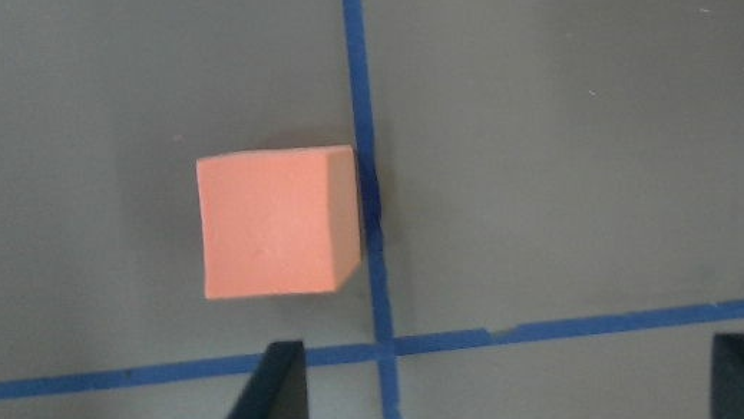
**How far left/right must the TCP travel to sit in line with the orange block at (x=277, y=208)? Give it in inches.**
left by 3.5 in

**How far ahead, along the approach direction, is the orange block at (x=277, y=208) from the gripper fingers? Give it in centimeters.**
approximately 12.9 cm

